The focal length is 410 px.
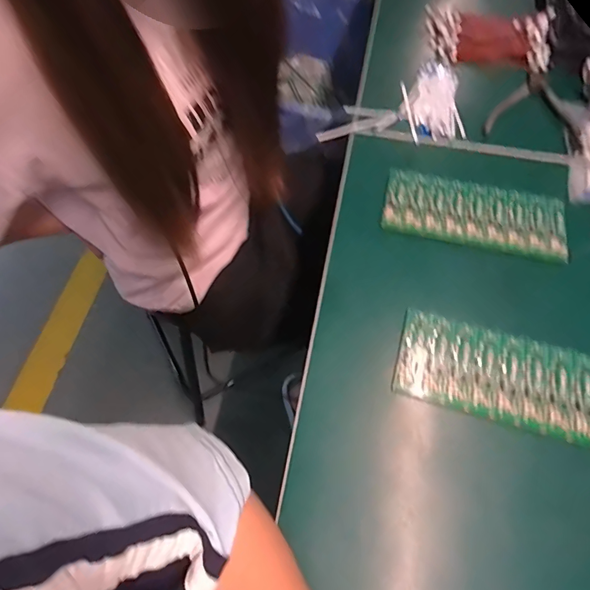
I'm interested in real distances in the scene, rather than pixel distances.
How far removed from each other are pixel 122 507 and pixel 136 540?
0.90 inches

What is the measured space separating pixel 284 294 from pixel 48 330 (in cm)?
82.0

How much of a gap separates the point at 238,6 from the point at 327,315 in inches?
15.82

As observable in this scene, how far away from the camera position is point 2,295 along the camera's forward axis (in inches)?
49.72

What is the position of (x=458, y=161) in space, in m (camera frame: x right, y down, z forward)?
(0.196, -0.159, 0.494)

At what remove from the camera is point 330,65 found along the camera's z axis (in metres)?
1.04

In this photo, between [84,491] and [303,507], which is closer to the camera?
[84,491]

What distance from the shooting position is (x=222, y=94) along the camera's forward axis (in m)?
0.46

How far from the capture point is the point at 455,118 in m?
0.53

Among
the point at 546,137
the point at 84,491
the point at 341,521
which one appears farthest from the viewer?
the point at 341,521

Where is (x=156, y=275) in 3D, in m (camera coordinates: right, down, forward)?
(-0.188, -0.026, 0.573)

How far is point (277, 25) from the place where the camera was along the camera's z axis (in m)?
0.42

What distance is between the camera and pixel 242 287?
23.81 inches

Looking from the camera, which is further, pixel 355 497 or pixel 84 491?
pixel 355 497

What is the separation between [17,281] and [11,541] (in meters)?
1.35

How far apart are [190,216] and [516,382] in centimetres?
40.1

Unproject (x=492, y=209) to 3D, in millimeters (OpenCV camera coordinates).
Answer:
(217, -94, 451)

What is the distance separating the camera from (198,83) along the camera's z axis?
45.1 centimetres

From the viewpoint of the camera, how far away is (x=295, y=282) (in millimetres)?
617

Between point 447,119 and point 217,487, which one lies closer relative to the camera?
point 217,487

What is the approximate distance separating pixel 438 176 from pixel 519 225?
105mm

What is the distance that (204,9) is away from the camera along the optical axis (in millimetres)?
290

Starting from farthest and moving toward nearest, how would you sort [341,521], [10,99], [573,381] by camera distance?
[341,521]
[573,381]
[10,99]
